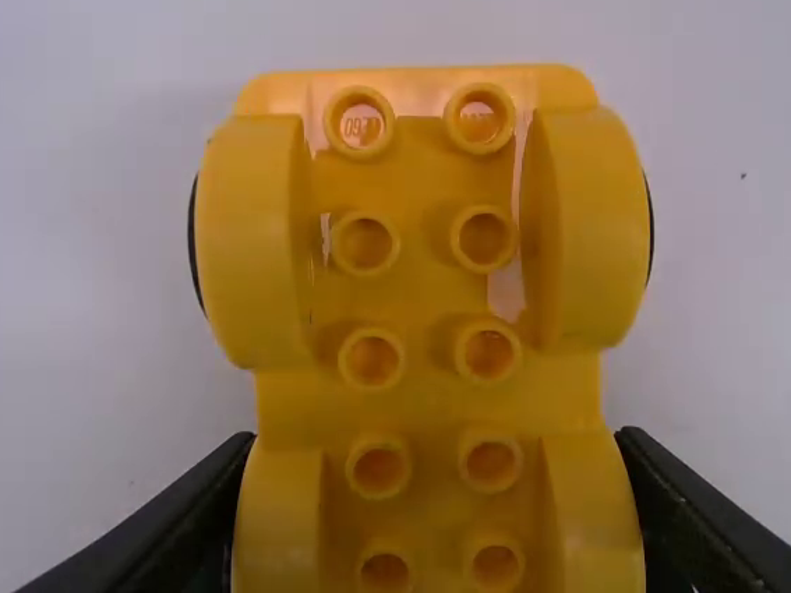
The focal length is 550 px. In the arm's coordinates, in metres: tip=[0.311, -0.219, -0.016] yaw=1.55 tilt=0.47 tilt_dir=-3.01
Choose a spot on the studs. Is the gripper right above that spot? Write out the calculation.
Studs: pixel (373, 360)
Spot straight below the gripper: (441, 461)
Offset right in the picture ~ -0.008 m
Offset up in the picture ~ 0.021 m
Picture right, in the arm's axes = (cos(yaw), sin(yaw)) = (cos(1.55), sin(1.55)) = (0.021, 1.000)
Picture up, in the arm's axes = (-sin(yaw), cos(yaw)) = (-1.000, 0.021)
Move = offset right * picture right + offset up * picture up = -0.008 * (0.021, 1.000) + 0.021 * (-1.000, 0.021) = (-0.021, -0.008) m
Target = tip + move = (0.311, -0.219) + (-0.021, -0.008) = (0.290, -0.227) m
Distance to move = sqrt((-0.021)**2 + (-0.008)**2) = 0.022 m
Lined up (within 0.02 m)? 0.022 >= 0.02, so no
